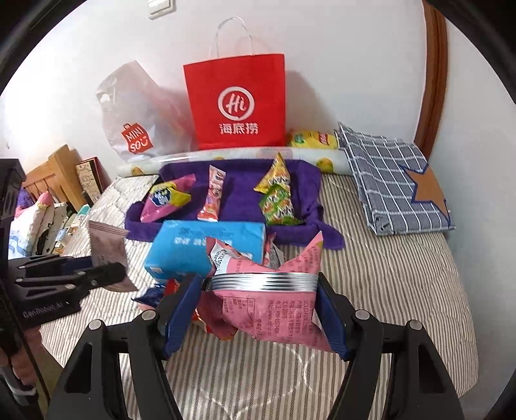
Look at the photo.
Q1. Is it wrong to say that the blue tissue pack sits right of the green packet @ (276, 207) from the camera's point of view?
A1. yes

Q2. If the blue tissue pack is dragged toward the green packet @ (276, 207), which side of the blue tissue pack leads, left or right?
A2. right

